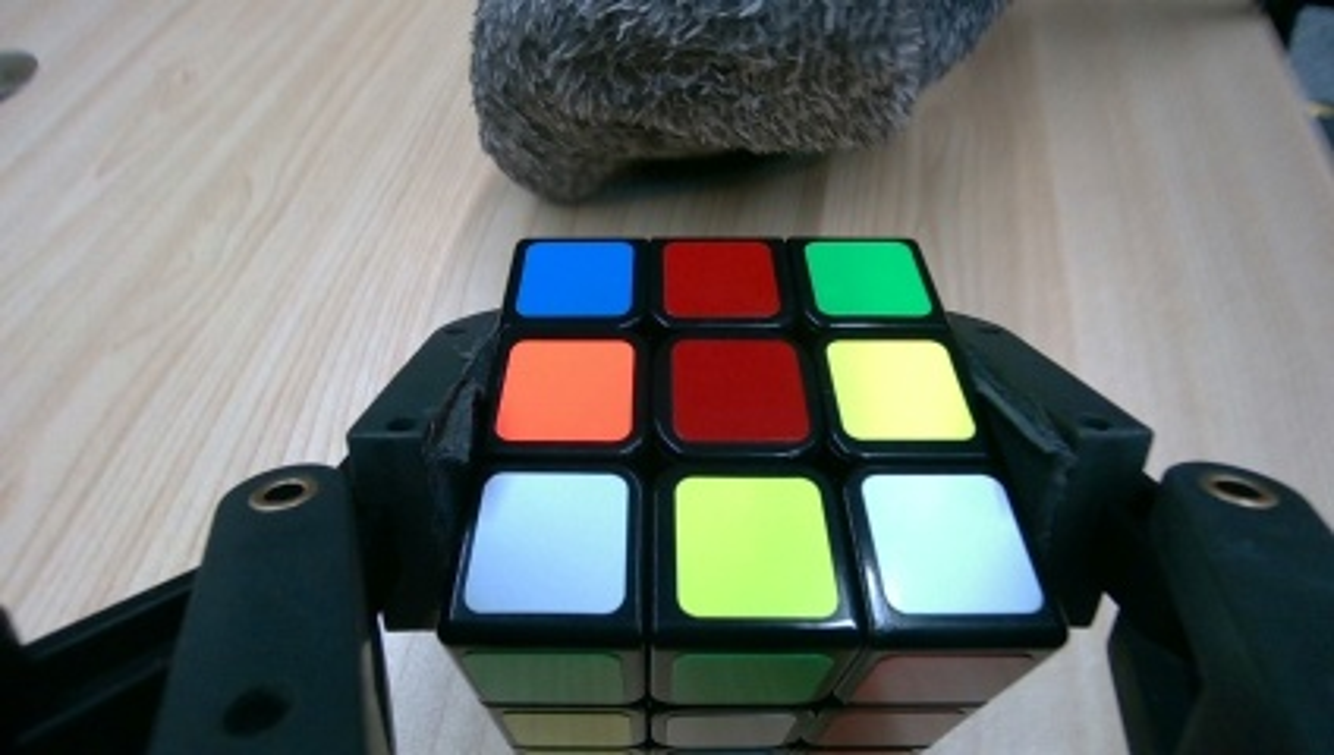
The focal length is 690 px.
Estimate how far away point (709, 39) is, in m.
0.15
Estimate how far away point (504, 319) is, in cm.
9.2
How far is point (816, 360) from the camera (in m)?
0.09
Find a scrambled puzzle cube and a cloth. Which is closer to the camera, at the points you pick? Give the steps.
Scrambled puzzle cube: at (731, 426), depth ≈ 8.0 cm
Cloth: at (709, 80), depth ≈ 16.4 cm
Comparison: 8.0 < 16.4
Closer to the camera: scrambled puzzle cube
